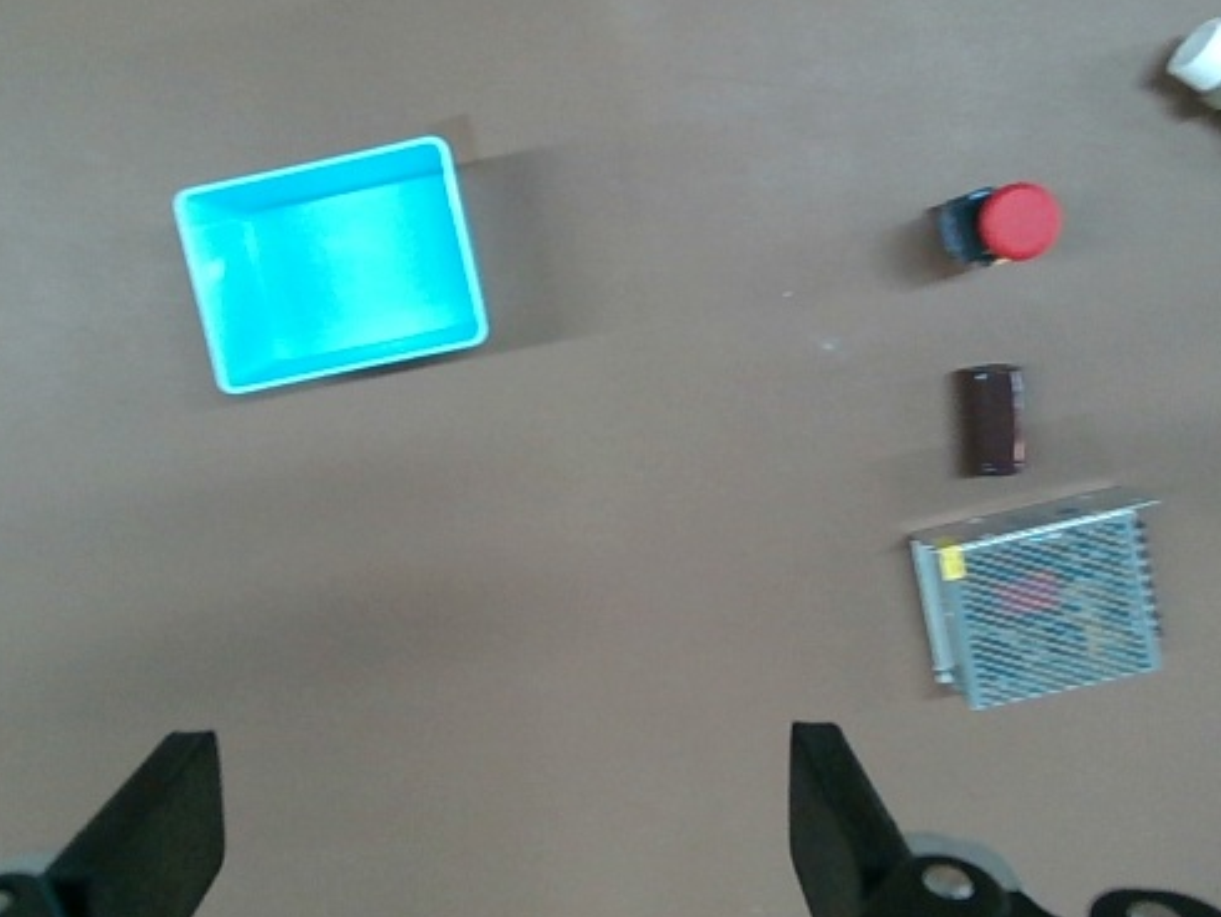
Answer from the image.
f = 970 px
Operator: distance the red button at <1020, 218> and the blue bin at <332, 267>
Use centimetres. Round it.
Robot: Around 38 centimetres.
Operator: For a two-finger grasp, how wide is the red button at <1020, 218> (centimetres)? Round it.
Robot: Around 4 centimetres.
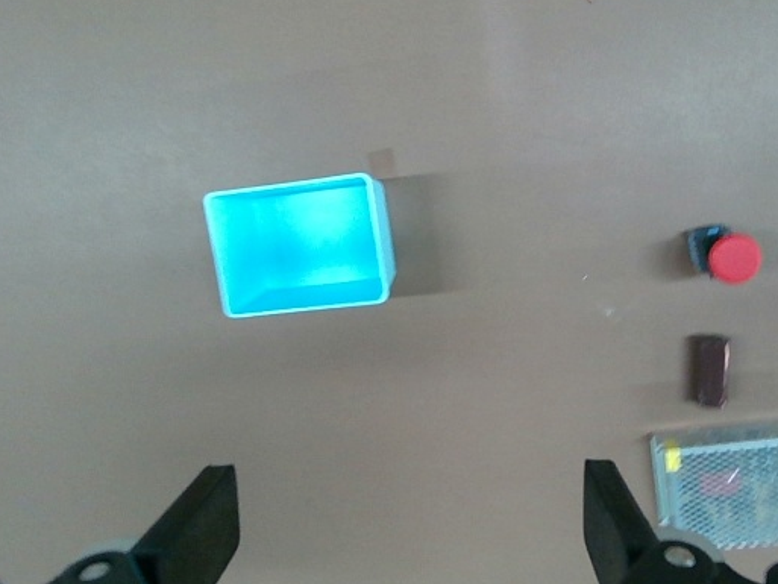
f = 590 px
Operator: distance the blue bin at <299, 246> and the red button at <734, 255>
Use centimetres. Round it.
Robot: Around 38 centimetres.
